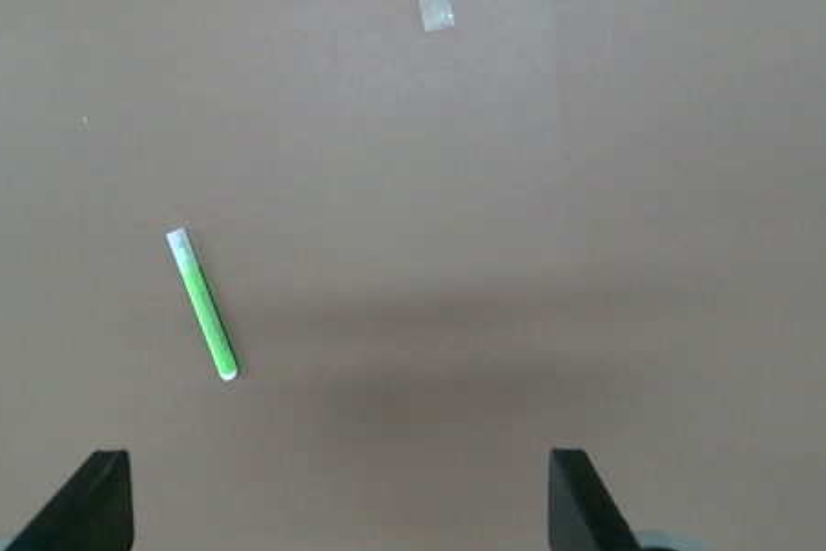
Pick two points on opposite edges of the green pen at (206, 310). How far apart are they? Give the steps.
Actual size ≈ 13.1 cm
Edge pixels: (175, 230), (232, 378)
Apparent size = √((232 - 175)² + (378 - 230)²) = 159 px
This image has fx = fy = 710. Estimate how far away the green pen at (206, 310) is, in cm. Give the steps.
Depth = focal length · actual size / apparent size = 710 · 13.1 / 159 = 58.5 cm
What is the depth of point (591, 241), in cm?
55.3
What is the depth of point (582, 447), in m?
0.569
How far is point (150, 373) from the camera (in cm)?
59.5
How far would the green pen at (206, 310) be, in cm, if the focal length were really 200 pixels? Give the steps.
Depth = focal length · actual size / apparent size = 200 · 13.1 / 159 = 16.5 cm
